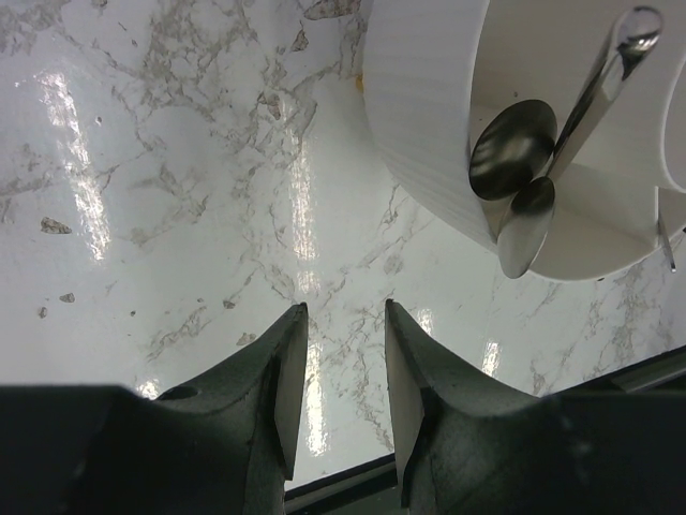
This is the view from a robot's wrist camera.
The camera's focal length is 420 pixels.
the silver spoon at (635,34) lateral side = Right.
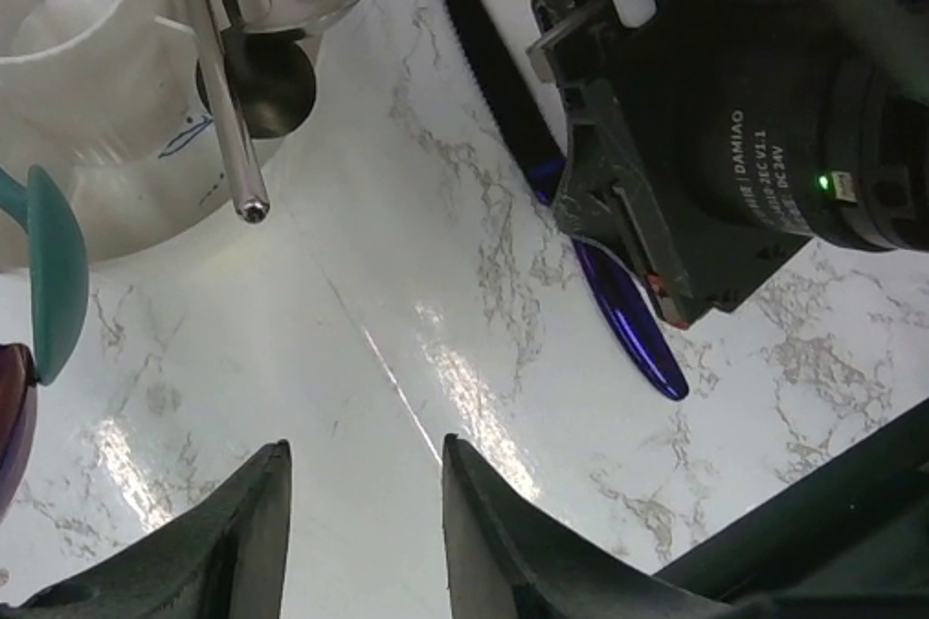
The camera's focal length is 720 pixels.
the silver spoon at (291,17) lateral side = Left.
